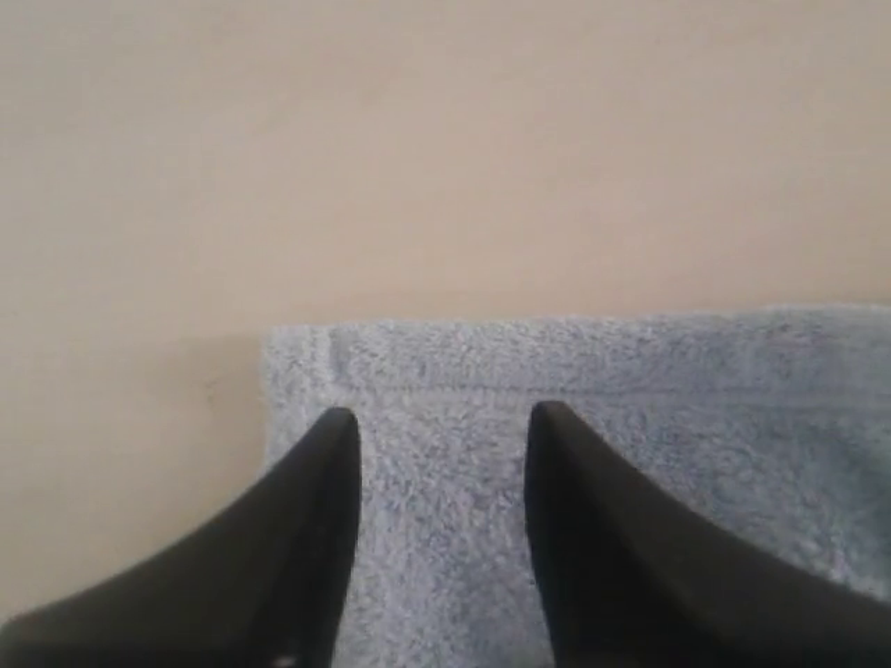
Does the end effector need a leftward or rightward shift to align with the towel located at 753,414?
(1) right
(2) left
(1)
How far forward must the end effector still travel before its fingertips draw even with the towel located at 753,414?
(1) 2.5 cm
(2) 5.3 cm
(3) 3.6 cm
(4) 1.7 cm
(3)
